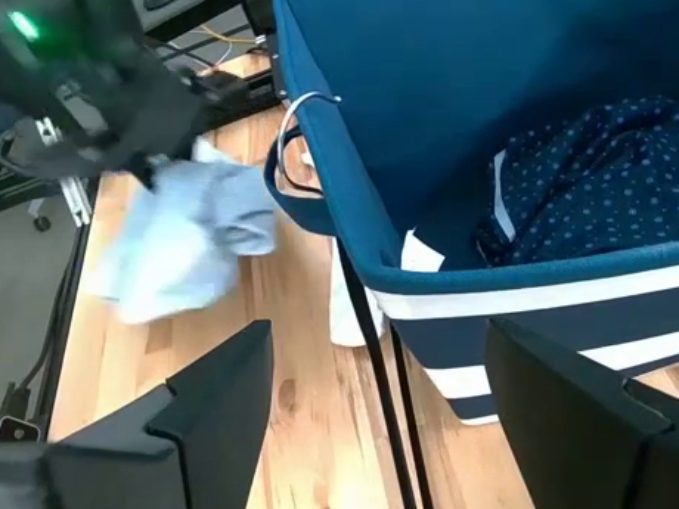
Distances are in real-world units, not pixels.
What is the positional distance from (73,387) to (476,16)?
0.52m

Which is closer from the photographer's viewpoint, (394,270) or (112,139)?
(394,270)

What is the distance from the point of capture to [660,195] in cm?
33.5

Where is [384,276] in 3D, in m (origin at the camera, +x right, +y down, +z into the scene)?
(0.015, 0.007, 0.153)

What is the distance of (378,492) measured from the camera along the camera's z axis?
1.161ft

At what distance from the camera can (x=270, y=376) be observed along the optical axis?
99 mm

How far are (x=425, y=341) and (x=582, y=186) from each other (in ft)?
0.83

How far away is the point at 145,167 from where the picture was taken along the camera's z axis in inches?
15.19

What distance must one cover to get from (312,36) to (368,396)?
0.942 feet

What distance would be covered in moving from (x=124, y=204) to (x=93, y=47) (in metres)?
0.39

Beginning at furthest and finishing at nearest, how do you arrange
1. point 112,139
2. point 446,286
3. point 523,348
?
point 112,139 → point 446,286 → point 523,348

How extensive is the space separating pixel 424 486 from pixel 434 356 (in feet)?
0.58

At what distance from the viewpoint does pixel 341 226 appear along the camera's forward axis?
166mm

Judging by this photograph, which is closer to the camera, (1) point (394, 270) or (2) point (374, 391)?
(1) point (394, 270)

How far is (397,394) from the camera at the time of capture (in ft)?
1.29

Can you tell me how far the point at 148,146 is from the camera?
369mm

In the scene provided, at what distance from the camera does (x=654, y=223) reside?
0.33 meters

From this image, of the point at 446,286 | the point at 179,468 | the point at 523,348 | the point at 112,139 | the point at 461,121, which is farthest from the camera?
the point at 461,121

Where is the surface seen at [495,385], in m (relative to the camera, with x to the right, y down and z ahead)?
(0.032, 0.027, 0.098)

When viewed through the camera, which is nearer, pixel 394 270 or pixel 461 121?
pixel 394 270

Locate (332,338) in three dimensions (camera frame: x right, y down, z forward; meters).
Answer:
(-0.006, 0.077, 0.437)

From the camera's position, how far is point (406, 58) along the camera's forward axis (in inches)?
14.79

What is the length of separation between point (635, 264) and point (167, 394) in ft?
0.44
